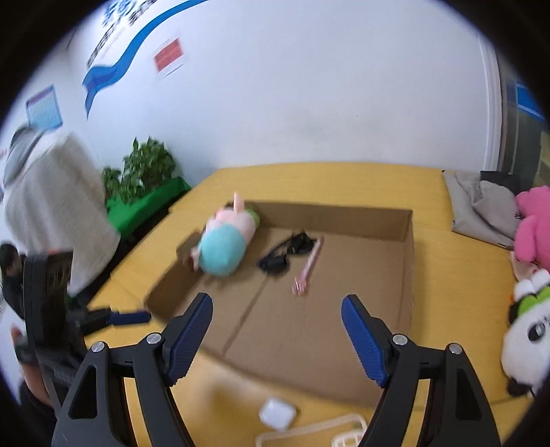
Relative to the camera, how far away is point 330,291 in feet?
1.171

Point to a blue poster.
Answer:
(45, 108)

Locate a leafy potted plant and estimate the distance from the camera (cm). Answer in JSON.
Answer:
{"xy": [144, 172], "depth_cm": 105.2}

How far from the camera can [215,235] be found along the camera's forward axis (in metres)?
0.405

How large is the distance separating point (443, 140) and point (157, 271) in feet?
3.512

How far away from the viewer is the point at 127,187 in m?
1.067

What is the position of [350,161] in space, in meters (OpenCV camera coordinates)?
(0.301, -0.313, 0.781)

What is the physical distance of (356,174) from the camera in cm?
68.1

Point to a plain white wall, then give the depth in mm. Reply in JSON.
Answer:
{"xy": [309, 86], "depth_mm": 644}

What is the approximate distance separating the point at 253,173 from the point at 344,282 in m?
0.694

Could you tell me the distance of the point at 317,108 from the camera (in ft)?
2.290

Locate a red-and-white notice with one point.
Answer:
(170, 57)

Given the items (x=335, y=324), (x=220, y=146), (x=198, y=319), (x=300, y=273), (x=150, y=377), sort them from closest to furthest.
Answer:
1. (x=150, y=377)
2. (x=198, y=319)
3. (x=335, y=324)
4. (x=300, y=273)
5. (x=220, y=146)

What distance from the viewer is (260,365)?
0.283 metres

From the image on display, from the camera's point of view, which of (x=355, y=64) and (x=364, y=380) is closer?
(x=364, y=380)

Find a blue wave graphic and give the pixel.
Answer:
(116, 67)

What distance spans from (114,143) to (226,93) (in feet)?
4.445

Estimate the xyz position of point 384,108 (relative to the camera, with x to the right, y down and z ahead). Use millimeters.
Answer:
(391, -470, 585)

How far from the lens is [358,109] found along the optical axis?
2.082 ft

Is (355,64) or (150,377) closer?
(150,377)

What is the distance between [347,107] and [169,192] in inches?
43.95

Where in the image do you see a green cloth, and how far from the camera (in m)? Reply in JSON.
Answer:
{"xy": [144, 206], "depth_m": 1.073}

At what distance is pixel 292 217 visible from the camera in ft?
1.622
